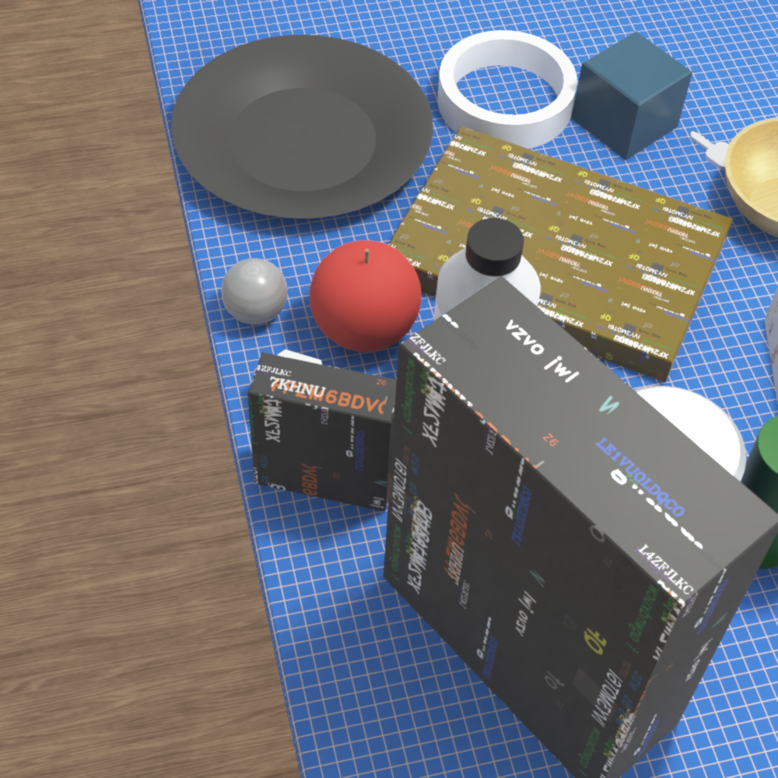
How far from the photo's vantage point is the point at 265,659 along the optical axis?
1738 millimetres

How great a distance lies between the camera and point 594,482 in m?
0.556

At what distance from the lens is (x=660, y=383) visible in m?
0.844

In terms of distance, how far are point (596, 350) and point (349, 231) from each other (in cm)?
17.9

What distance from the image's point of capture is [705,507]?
55.1 cm

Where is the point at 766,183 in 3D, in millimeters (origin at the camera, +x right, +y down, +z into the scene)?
(252, -137, 939)

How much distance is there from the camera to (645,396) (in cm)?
70.2

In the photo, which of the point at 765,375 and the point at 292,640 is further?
the point at 765,375

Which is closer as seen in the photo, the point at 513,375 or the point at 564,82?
the point at 513,375

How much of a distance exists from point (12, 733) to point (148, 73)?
1.151 m

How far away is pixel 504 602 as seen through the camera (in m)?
0.651

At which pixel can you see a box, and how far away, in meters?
(562, 530), 0.568 meters

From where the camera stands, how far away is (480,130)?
3.101 feet

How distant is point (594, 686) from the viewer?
624 millimetres

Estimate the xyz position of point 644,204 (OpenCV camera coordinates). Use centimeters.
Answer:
(16.3, -11.8, 90.1)

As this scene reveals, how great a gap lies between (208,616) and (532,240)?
1.017 meters

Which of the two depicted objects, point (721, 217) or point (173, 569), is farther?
point (173, 569)

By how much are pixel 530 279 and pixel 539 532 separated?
0.705 feet
